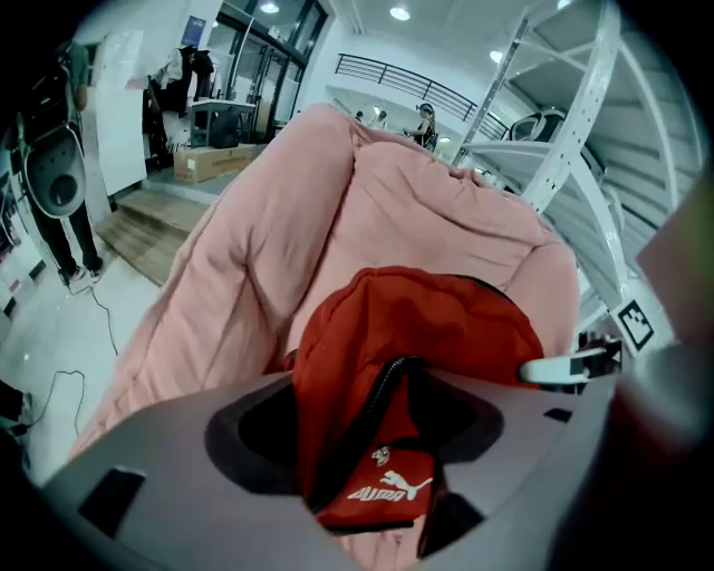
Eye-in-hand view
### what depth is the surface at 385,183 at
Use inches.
around 9.3 inches

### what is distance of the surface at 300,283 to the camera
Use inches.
around 10.6 inches

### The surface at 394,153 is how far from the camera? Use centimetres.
around 22.7 centimetres

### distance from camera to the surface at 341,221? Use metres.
around 0.275 metres

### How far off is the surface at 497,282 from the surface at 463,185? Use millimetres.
around 180 millimetres

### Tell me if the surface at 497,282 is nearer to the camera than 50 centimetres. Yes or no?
yes

